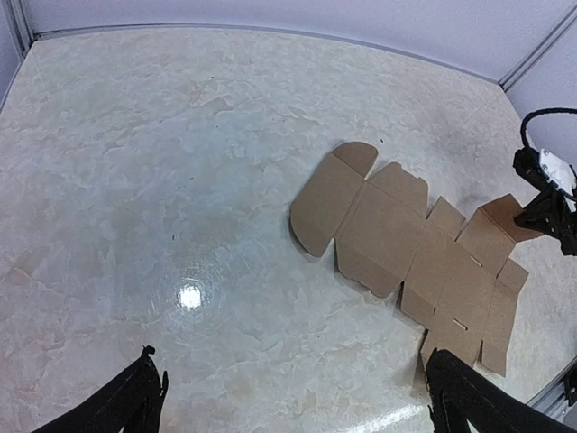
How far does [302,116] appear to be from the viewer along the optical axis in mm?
432

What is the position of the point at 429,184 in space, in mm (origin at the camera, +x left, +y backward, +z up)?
(-212, -449, 49)

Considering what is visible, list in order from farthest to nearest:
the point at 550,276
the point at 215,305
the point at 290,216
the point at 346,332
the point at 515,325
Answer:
the point at 550,276, the point at 515,325, the point at 290,216, the point at 346,332, the point at 215,305

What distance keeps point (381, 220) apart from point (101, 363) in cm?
35.8

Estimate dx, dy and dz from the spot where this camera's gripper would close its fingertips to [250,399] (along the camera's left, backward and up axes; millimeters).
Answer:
(39, -176, -124)

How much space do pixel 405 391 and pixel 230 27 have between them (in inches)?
23.76

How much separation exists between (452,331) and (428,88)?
0.464m

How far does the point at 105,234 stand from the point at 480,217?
49.0cm

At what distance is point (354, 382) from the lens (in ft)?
0.994

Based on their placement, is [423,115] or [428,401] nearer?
[428,401]

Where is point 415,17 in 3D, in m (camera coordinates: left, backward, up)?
(-0.261, -0.538, 0.415)

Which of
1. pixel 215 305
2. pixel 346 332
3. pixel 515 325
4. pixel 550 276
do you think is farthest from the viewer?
pixel 550 276

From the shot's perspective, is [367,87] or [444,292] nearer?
[444,292]

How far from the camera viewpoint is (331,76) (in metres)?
0.490

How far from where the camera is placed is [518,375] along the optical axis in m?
0.358

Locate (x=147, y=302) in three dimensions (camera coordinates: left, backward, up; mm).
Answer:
(138, -281, -83)

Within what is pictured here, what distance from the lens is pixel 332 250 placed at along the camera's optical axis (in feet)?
1.180

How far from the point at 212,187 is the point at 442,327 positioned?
0.328 meters

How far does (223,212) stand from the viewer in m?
0.342

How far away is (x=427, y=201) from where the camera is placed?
1.412ft

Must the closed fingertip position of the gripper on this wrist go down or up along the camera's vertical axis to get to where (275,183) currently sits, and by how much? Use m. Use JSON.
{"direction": "up", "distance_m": 0.090}

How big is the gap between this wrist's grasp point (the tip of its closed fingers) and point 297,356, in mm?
224

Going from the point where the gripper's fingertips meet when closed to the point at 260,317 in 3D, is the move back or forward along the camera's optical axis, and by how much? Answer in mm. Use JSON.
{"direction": "forward", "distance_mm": 213}

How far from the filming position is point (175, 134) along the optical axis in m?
0.365

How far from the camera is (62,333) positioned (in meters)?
0.242

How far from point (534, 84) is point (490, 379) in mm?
811

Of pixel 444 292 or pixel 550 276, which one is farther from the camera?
pixel 550 276
